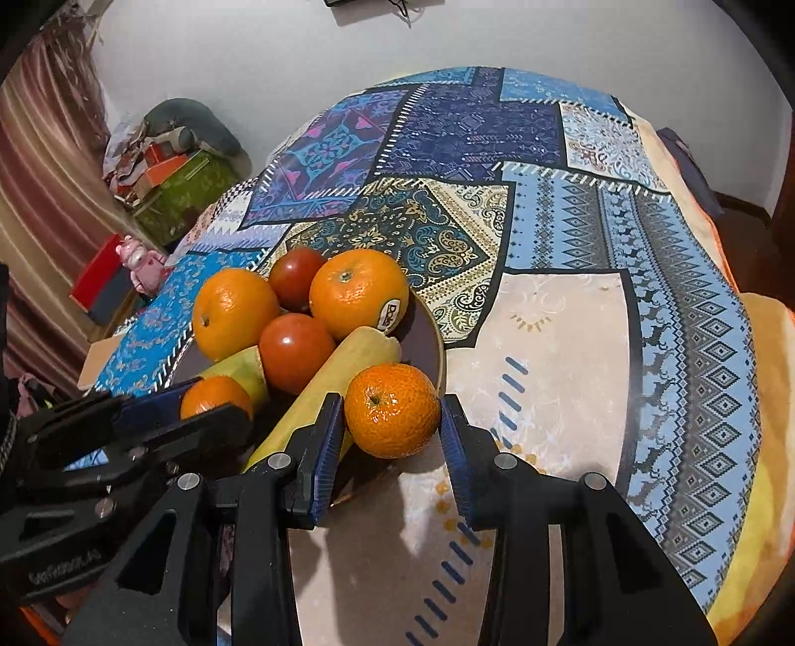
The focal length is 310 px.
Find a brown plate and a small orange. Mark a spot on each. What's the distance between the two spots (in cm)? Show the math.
Brown plate: pixel (418, 335), depth ~ 18.6 cm
Small orange: pixel (393, 411), depth ~ 10.2 cm
Difference across the image ~ 2.9 cm
Depth difference = 18.6 - 10.2 = 8.4 cm
Straight-line distance = sqrt(difference across the image**2 + depth difference**2) = sqrt(2.9**2 + 8.4**2) = 8.9 cm
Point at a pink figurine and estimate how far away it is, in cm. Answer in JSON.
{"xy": [144, 263], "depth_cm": 71.5}
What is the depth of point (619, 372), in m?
0.121
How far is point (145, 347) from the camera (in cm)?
26.4
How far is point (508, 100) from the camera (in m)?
0.304
